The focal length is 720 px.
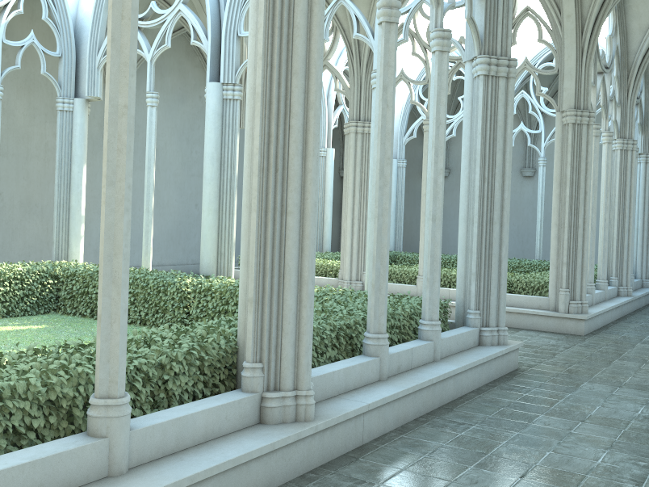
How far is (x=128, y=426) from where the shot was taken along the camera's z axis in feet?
13.8

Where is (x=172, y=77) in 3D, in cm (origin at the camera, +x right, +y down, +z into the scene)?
(-470, -513, 2189)

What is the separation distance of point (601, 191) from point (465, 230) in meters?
7.72

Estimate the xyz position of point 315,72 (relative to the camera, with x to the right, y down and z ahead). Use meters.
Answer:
(-0.07, -1.29, 5.38)

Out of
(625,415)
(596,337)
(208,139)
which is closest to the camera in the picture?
(625,415)

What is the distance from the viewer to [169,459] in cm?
447

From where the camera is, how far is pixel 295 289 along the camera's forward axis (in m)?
5.43

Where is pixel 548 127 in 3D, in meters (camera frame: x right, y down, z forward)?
(8.13, -4.22, 26.04)

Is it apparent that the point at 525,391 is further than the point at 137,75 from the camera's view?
No

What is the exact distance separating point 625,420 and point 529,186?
791 inches

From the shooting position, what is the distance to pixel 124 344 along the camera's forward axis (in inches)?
165

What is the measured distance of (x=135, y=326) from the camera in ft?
37.4

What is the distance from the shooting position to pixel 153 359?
5.22 meters

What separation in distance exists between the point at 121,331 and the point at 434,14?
18.0ft

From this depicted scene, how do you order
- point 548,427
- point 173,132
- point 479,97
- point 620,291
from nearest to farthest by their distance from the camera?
1. point 548,427
2. point 479,97
3. point 620,291
4. point 173,132

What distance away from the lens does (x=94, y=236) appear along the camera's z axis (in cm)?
1970

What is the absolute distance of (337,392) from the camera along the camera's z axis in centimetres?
630

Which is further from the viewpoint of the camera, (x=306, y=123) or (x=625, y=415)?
(x=625, y=415)

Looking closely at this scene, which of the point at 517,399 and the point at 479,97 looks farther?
the point at 479,97

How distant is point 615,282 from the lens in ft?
55.9

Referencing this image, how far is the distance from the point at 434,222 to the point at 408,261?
611 inches

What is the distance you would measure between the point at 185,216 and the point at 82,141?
8995 mm

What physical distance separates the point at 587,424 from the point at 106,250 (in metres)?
5.10
